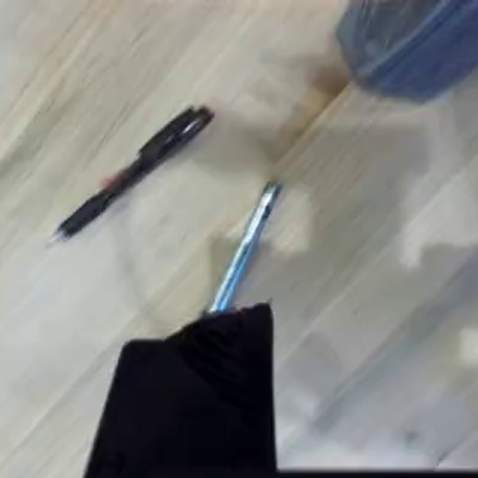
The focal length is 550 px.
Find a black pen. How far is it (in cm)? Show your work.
Pixel: (192, 120)
Edge pixels: (52, 241), (206, 109)
Apparent size = √((206 − 52)² + (241 − 109)²) = 203 px
Physical size ≈ 13.8 cm
Distance = focal length × physical size / apparent size = 550 × 13.8 / 203 = 37.4 cm
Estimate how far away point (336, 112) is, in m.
0.36
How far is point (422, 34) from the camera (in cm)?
27.6
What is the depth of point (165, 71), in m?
0.36
